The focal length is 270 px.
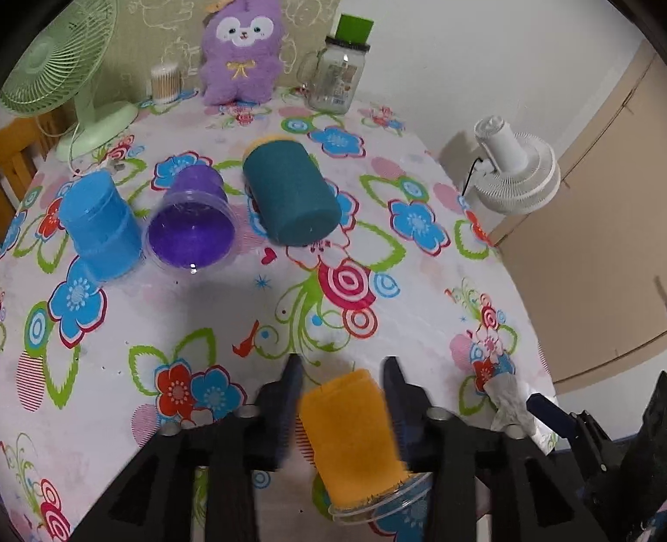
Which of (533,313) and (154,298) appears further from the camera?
(533,313)

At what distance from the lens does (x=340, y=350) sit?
201 mm

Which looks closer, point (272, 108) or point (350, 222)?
point (350, 222)

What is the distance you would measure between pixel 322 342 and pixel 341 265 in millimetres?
75

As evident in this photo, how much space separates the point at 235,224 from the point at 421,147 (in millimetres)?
379

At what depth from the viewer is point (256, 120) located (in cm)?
35.0

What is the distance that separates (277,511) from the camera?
0.124 metres

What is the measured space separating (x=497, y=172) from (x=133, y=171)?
0.802 metres

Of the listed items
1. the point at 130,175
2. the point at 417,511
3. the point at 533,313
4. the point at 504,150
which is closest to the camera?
the point at 417,511

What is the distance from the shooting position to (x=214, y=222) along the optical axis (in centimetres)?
21.7

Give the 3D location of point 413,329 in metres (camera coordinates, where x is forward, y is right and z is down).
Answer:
(0.226, 0.071, 0.051)

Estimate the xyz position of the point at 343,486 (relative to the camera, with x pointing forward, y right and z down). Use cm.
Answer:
(10.9, 0.5, 11.6)

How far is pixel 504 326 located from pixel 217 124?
0.470 m

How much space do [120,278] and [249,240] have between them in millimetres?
129

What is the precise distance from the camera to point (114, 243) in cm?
15.4

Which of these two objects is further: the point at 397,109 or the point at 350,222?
the point at 397,109

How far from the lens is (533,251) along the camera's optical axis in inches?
39.17

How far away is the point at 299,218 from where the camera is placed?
20.5 cm

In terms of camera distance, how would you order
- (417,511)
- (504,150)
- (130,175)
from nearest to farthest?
1. (417,511)
2. (130,175)
3. (504,150)

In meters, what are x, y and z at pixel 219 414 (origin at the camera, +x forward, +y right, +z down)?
(0.153, -0.080, 0.098)

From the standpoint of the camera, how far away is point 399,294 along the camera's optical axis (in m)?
0.242

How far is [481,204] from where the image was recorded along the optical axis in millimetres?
992

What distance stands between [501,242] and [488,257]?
1.095 metres
